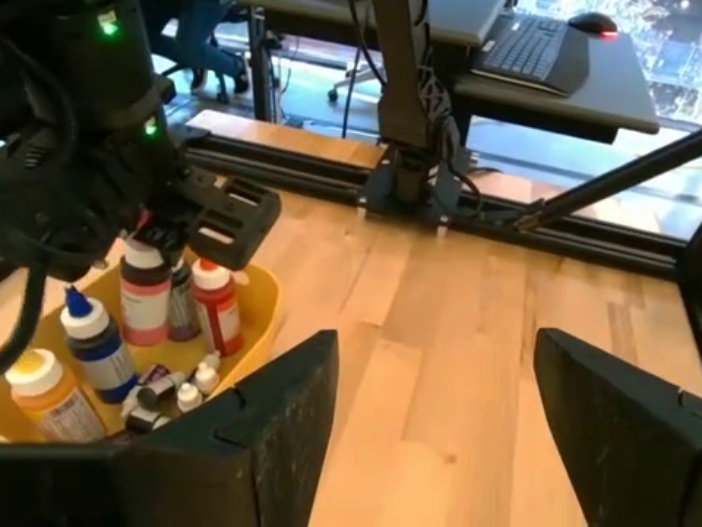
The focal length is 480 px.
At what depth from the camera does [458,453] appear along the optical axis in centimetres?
38.2

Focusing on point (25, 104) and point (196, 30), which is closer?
point (25, 104)

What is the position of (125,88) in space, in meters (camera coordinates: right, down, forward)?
(-0.104, -0.081, 0.228)

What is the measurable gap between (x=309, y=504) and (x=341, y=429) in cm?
33.0

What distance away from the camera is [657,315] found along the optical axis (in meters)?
0.51

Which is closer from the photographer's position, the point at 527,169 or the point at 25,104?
the point at 25,104

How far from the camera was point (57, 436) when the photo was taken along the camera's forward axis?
34.3 cm

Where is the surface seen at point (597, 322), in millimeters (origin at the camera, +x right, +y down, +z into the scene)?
(271, 65, 499)

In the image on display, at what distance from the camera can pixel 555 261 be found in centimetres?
57.8

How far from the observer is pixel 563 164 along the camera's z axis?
2398 mm

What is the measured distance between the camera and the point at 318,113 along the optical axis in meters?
2.75

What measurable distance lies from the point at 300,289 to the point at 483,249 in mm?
236

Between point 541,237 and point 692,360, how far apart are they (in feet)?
0.70

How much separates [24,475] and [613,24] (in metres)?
1.44

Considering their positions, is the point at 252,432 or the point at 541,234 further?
the point at 541,234

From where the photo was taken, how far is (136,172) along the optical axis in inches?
10.18

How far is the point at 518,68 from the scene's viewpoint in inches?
33.18

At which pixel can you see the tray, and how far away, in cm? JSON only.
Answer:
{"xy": [261, 299], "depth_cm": 43.5}
